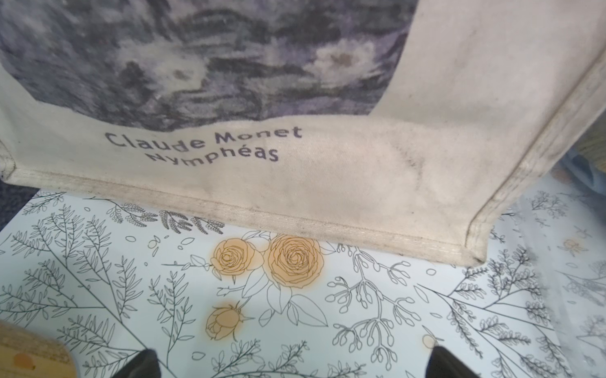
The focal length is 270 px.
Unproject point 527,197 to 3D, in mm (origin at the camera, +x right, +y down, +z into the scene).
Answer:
(173, 7, 222)

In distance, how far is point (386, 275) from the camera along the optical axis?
177 millimetres

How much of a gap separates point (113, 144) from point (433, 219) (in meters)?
0.188

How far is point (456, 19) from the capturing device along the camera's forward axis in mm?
94

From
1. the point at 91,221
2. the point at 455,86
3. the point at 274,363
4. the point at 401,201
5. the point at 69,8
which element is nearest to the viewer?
the point at 69,8

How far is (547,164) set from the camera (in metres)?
0.139

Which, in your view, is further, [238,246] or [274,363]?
[238,246]

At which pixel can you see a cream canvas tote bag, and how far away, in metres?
(274, 89), 0.110 metres

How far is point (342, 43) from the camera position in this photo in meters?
0.093

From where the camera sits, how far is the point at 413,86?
0.112 m

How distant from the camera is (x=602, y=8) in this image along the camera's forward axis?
9.8 centimetres

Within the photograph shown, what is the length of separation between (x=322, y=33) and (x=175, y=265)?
0.497 feet

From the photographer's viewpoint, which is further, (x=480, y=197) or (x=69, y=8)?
(x=480, y=197)

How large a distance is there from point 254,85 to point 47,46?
0.259 feet

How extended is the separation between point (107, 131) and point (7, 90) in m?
0.054

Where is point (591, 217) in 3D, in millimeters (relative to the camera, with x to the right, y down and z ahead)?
(213, 20, 214)

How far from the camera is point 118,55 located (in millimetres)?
98

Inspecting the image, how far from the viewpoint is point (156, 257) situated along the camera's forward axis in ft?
0.568
